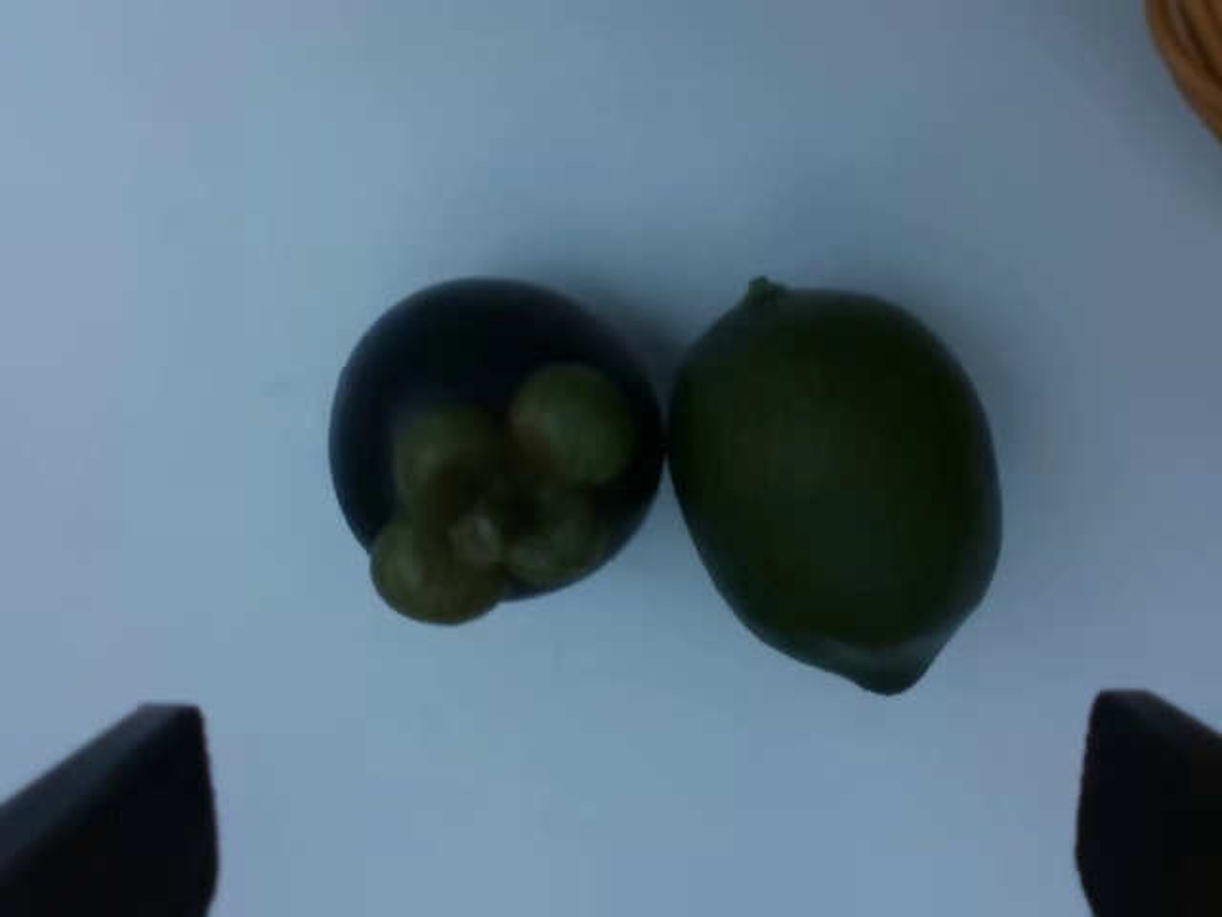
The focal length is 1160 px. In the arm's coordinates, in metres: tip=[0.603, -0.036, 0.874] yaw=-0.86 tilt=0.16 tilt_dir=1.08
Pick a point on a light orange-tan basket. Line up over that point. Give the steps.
Light orange-tan basket: pixel (1194, 37)
Where the gripper would land: (642, 493)
Error right in the picture: about 0.081 m
Error up in the picture: about 0.078 m
Picture right, in the arm's axes = (cos(yaw), sin(yaw)) = (cos(-0.86), sin(-0.86)) = (0.652, -0.758)
Picture up, in the arm's axes = (-sin(yaw), cos(yaw)) = (0.758, 0.652)
Move = error right * picture right + error up * picture up = 0.081 * (0.652, -0.758) + 0.078 * (0.758, 0.652) = (0.112, -0.011) m
New position = tip + move = (0.603, -0.036) + (0.112, -0.011) = (0.715, -0.047) m
Distance to move = sqrt(0.112^2 + (-0.011)^2) = 0.113 m
Already lined up (within 0.02 m)? 0.113 >= 0.02, so no
